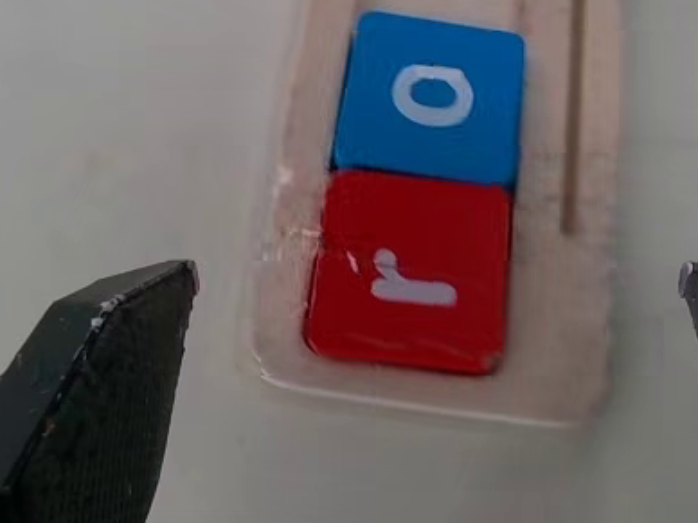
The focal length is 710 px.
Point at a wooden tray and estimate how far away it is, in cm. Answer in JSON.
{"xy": [592, 70], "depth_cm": 13.2}
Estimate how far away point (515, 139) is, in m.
0.125
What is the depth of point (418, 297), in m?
0.115
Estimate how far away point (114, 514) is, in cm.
7.1
